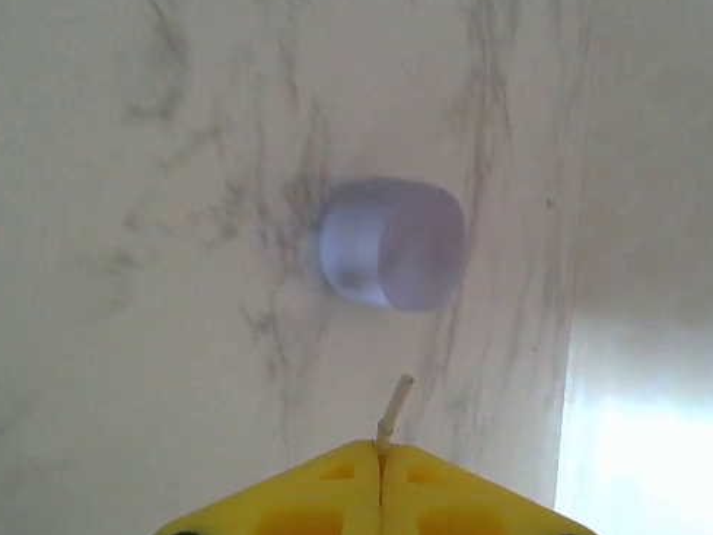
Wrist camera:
Query: Please tell me whether point (707, 232) or point (67, 500) is farther from the camera.
Result: point (707, 232)
Query: In terms of distance to the camera, which is greater: point (61, 102) or point (648, 19)?
Result: point (648, 19)
Query: What distance is point (565, 212) from the camera at? In mm, please. No need to be exact.
Result: 404 millimetres
Query: Point (333, 83) — depth? In mm, please. No need to be exact.
Result: 168 millimetres
